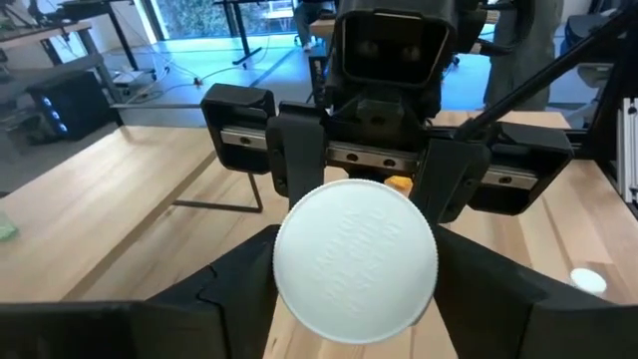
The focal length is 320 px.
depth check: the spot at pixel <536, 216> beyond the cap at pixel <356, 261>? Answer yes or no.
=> Yes
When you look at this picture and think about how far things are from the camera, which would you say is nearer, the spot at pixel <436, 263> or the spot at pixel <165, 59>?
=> The spot at pixel <436, 263>
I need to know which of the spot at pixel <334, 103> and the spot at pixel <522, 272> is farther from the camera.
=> The spot at pixel <334, 103>
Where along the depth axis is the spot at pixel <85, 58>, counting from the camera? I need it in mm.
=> Approx. 3131 mm
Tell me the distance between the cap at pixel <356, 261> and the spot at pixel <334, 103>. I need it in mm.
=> Approx. 109 mm
